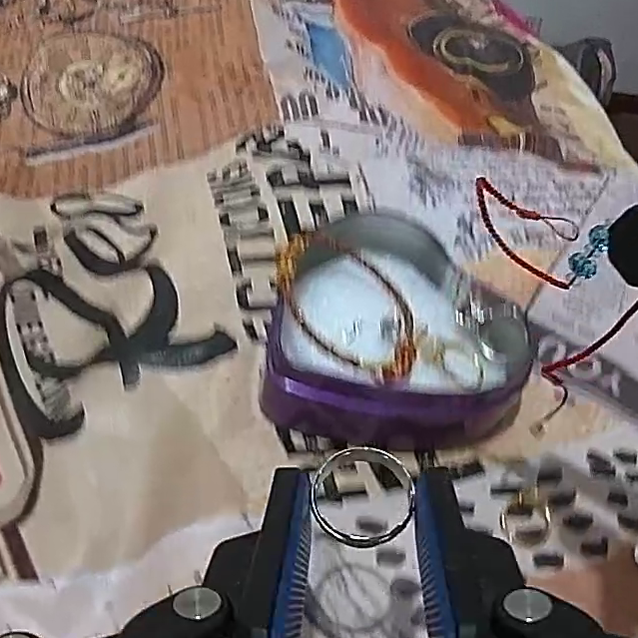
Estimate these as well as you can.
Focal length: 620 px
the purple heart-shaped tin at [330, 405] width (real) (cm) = 10
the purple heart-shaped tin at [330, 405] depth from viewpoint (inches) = 8
